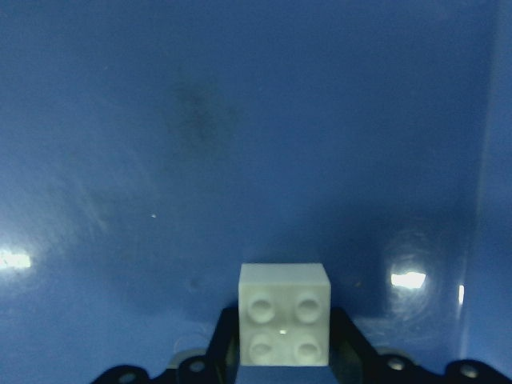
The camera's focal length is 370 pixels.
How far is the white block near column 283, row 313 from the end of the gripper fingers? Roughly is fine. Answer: about 3 centimeters
